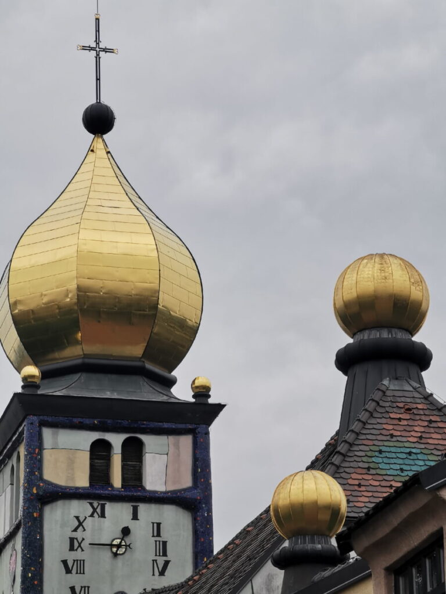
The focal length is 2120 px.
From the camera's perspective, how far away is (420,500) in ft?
46.9

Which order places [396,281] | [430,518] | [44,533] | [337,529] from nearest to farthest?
[430,518]
[337,529]
[396,281]
[44,533]

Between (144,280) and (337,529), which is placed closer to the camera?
(337,529)

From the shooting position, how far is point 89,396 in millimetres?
36594

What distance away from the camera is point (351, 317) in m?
22.2

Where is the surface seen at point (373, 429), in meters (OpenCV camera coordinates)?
(1.48, 1.30, 20.86)

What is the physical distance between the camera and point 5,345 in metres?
38.2

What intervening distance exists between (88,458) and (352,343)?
573 inches

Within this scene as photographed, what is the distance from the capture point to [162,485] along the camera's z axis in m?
36.4

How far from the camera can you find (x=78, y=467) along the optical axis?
119ft

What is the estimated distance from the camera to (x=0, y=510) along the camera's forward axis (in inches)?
1496

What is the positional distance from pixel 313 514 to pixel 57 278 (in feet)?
64.9

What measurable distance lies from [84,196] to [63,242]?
1379mm

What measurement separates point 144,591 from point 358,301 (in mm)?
13515

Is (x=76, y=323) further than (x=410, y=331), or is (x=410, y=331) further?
(x=76, y=323)

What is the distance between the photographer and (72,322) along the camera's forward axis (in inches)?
1459

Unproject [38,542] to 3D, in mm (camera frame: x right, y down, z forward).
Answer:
(-3079, 4098, 35438)

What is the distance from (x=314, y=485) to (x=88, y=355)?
19511 mm

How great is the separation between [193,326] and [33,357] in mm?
2892

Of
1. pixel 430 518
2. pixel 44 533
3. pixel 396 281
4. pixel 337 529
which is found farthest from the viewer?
pixel 44 533

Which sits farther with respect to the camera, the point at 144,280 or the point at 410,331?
the point at 144,280

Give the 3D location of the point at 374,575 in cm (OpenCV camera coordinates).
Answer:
(108, 200, 1517)

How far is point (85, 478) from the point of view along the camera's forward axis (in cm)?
3609
